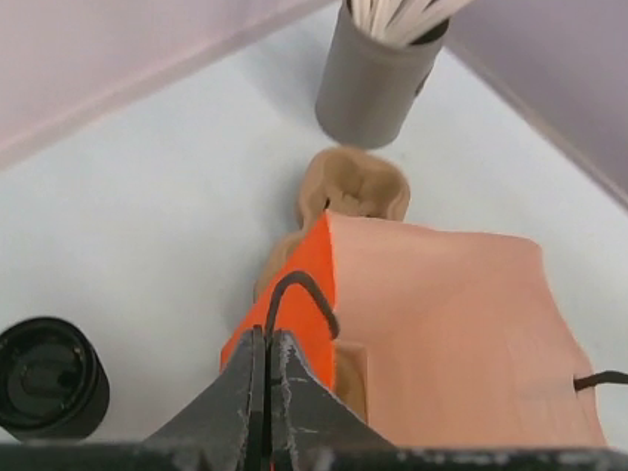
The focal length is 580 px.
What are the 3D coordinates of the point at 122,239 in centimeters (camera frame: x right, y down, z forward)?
(-19.5, 0.4, 57.7)

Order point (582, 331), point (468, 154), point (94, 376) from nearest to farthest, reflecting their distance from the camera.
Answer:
point (94, 376) < point (582, 331) < point (468, 154)

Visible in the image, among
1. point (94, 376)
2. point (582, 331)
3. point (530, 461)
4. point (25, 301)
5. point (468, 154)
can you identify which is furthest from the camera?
point (468, 154)

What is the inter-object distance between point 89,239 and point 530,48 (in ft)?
1.970

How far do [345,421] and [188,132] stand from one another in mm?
604

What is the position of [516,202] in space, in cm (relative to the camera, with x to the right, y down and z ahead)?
(23.3, -3.8, 68.9)

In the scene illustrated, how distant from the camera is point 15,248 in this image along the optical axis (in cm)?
55.1

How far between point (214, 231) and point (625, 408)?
45.4 centimetres

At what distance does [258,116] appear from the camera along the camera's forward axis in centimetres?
68.2

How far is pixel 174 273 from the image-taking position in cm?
56.9

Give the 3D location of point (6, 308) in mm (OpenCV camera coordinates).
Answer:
(-289, 69, 521)

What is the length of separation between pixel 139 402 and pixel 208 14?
44.8 cm

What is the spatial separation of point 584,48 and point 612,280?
283 millimetres

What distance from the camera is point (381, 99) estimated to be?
61.7cm

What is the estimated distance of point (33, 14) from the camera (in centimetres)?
51.9

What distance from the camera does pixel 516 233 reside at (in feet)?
2.194

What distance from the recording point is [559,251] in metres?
0.668

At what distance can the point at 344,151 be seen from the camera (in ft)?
1.960

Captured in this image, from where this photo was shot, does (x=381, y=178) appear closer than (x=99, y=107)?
Yes

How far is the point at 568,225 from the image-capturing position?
0.687 meters

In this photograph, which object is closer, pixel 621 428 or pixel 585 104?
pixel 621 428

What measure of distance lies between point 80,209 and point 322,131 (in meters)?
0.286

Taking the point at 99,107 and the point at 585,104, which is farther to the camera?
the point at 585,104
